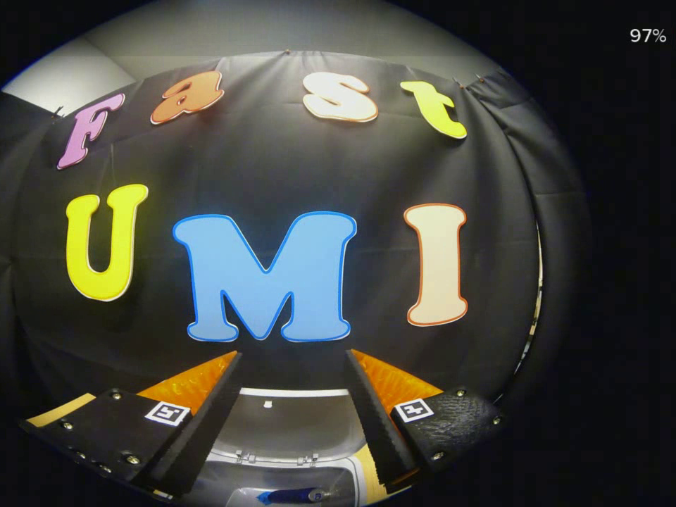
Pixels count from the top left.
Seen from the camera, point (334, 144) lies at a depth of 41.4 cm.
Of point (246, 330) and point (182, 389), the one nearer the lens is point (182, 389).
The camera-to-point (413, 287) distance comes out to 43.3 cm.
